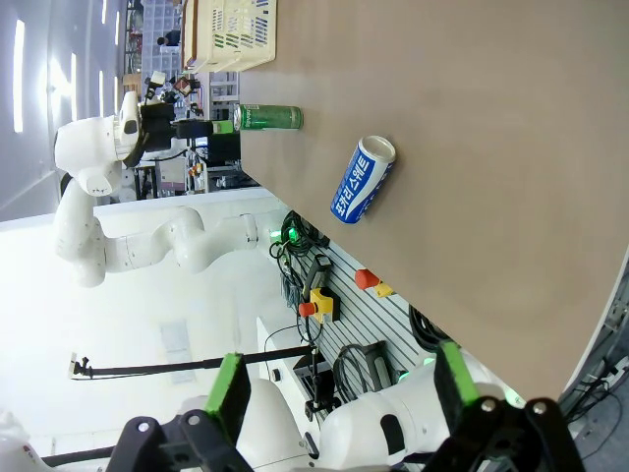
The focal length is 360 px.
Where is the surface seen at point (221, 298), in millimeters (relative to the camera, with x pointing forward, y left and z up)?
(2351, 614, -380)

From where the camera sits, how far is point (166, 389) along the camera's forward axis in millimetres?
2416

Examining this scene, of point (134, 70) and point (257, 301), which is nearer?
point (257, 301)

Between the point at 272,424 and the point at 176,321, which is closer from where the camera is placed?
the point at 272,424

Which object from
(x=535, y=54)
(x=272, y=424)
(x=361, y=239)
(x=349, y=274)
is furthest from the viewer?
(x=349, y=274)

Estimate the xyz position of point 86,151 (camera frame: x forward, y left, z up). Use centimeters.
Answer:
(54.1, 40.8, 16.5)

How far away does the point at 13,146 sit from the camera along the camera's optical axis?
8.268 feet

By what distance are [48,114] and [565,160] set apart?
5041 millimetres

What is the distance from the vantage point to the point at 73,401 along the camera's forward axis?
2122mm

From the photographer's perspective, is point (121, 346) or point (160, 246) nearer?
point (160, 246)

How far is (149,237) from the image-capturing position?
100.7 cm

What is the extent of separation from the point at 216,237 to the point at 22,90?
139.47 inches

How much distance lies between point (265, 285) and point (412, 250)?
208.1cm

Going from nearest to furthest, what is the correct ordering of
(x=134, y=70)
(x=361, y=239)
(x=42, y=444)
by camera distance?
(x=361, y=239), (x=42, y=444), (x=134, y=70)

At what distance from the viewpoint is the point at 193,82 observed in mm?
3901

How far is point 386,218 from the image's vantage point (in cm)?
49.9

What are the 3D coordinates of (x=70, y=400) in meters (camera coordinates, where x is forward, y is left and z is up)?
(2.111, 1.877, -1.228)

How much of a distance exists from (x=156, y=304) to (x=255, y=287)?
690mm

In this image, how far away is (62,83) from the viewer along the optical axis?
381.4 cm

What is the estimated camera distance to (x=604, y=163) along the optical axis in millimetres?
204

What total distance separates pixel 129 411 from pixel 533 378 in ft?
9.59

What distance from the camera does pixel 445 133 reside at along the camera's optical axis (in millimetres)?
367

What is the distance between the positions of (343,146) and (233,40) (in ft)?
1.42
